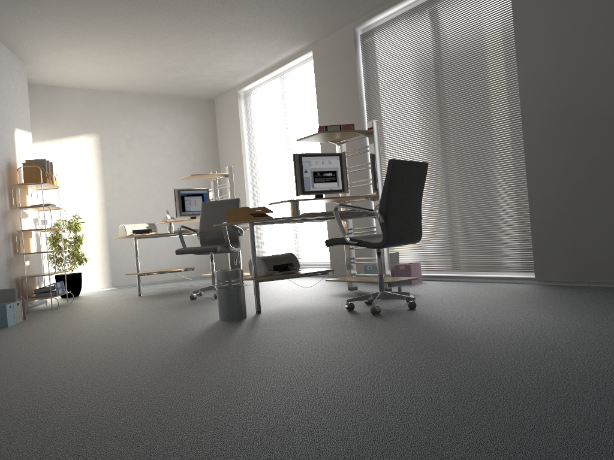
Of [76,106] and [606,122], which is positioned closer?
[606,122]

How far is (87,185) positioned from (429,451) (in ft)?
24.3

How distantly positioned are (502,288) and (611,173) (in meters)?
1.21

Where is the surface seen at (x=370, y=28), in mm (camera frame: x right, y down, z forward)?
(738, -2333, 6148)

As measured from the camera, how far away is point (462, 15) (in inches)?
199

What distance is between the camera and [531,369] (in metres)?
2.08

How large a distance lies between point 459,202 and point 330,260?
210 centimetres

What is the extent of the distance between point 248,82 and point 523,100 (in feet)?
15.3

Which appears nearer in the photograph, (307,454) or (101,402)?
(307,454)

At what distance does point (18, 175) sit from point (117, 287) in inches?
95.1

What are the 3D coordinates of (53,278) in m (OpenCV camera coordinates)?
(-3.56, 0.69, 7.46)

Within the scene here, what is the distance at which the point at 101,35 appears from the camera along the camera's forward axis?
595 cm

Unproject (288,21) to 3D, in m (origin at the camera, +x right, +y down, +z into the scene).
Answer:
(-0.21, -2.35, 5.98)

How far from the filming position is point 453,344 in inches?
102

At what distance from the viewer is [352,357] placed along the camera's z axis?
8.23ft

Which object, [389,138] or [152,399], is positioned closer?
[152,399]

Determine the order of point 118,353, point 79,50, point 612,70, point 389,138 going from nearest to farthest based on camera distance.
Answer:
point 118,353 → point 612,70 → point 389,138 → point 79,50

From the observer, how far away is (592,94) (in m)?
4.08

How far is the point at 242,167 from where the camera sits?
8466 millimetres

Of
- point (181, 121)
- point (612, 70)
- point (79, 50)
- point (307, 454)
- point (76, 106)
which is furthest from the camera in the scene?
point (181, 121)

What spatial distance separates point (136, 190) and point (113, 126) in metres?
1.02

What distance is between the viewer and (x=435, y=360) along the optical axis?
7.64 ft

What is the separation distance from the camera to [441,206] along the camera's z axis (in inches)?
213
